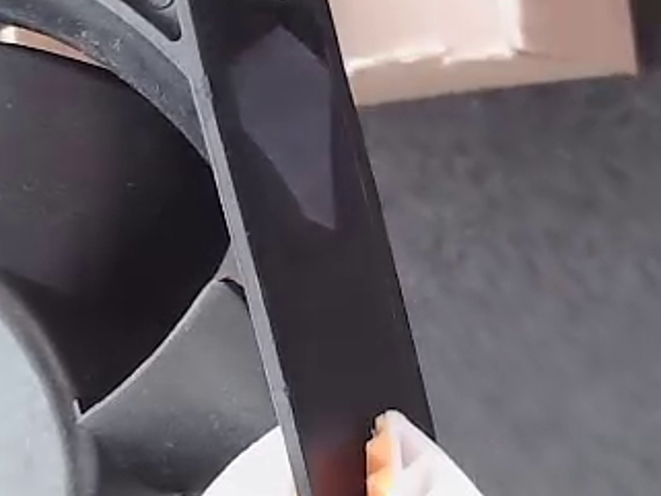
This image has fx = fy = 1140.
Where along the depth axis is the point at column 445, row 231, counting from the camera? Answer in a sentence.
It's 36.7 cm away.
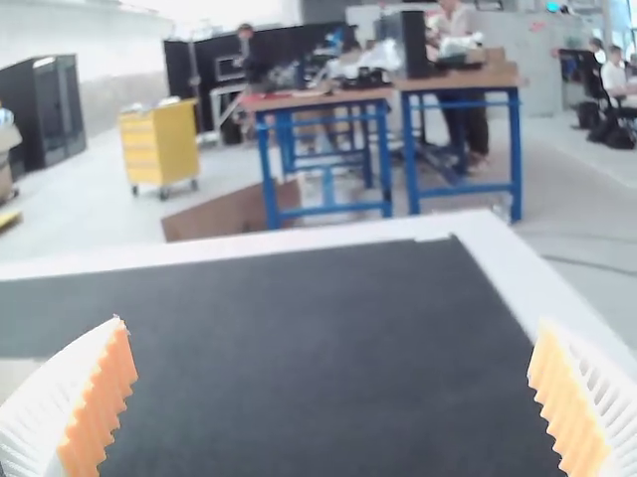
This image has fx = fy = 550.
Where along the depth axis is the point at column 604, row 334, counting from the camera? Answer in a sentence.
It's 60.8 cm away.
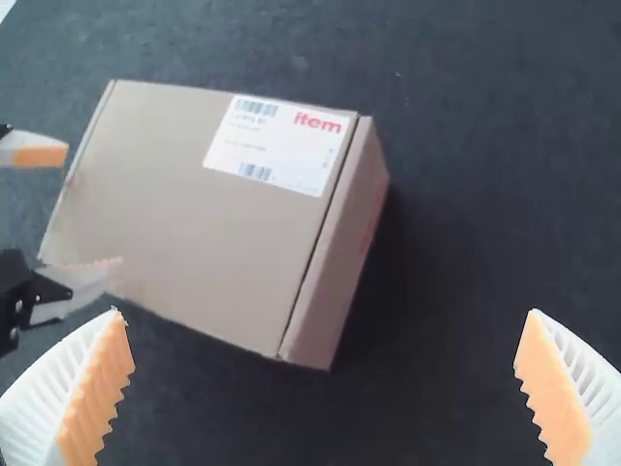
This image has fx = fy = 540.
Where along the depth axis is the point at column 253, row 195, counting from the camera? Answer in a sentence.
It's 26.1 cm away.
